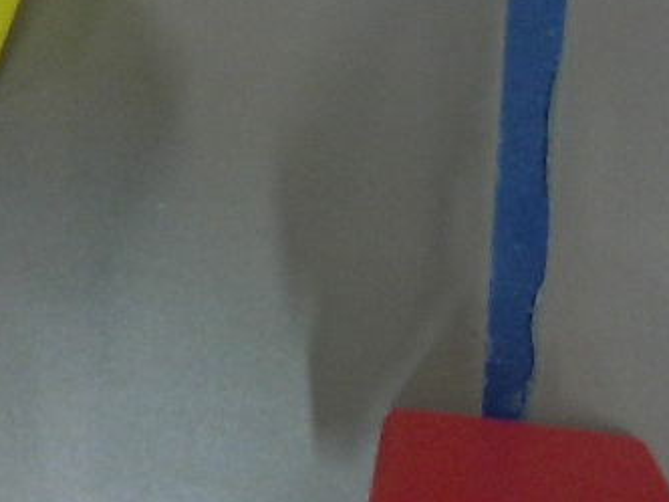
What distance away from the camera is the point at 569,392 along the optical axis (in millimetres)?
171

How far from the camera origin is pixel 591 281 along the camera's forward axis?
0.166 metres

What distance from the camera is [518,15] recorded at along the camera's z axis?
15.8 centimetres

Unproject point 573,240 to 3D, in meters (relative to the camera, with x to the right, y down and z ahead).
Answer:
(0.043, -0.002, 0.165)

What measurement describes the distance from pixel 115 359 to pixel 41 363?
0.047 ft

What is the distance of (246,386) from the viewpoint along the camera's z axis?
0.585 ft

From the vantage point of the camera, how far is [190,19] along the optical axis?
16.5 centimetres

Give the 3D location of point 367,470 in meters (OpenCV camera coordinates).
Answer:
(0.006, 0.042, 0.179)

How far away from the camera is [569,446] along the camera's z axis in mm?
162

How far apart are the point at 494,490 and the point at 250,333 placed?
0.056 m

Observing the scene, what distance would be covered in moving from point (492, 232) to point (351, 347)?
34mm

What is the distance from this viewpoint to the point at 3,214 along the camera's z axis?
0.577 ft

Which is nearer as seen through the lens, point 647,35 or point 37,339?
point 647,35

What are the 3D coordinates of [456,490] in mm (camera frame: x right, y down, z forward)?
(19, 37, 143)

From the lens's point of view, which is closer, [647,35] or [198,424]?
[647,35]

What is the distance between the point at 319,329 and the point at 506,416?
39 mm

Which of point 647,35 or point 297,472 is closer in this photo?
point 647,35

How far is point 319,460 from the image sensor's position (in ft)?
0.589

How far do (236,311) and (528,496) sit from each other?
64 mm

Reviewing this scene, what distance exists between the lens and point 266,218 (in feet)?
0.561

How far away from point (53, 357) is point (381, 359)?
6.2 centimetres
